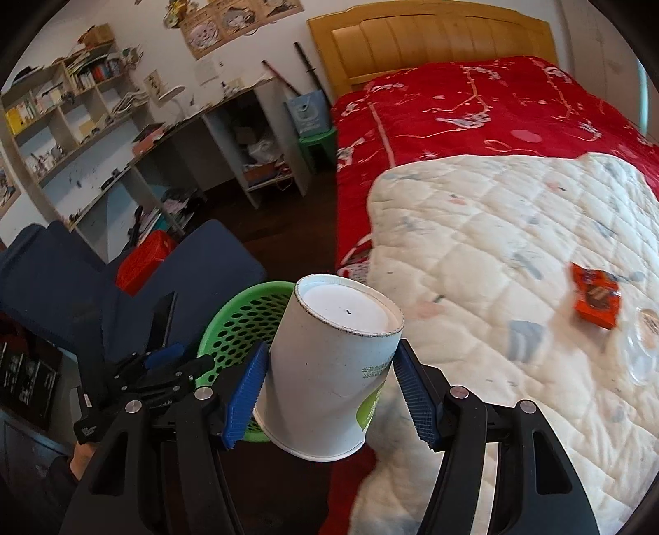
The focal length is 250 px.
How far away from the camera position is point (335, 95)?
4.245ft

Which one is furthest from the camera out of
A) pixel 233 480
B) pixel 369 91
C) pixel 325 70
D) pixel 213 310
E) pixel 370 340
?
pixel 325 70

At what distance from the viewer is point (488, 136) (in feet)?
1.483

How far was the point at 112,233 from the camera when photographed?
129.0cm

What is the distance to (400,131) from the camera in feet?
1.774

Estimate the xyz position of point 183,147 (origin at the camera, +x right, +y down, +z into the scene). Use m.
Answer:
(-1.214, -1.114, 1.657)

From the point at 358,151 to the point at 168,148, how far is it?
6.141ft

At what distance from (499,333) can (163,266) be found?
2.723 ft

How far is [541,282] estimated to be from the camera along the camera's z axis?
200mm

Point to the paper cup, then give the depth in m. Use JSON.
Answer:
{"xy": [329, 370], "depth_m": 0.097}

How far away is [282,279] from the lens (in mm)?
1143

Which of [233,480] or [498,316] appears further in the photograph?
[233,480]

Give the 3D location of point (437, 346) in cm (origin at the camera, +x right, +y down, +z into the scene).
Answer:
(9.7, 5.9, 20.5)

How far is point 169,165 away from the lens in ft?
5.724

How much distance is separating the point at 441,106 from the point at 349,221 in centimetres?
61.1

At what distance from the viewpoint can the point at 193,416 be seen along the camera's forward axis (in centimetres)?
6.2

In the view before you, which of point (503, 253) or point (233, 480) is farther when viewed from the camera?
point (233, 480)

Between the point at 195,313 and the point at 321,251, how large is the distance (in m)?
0.745
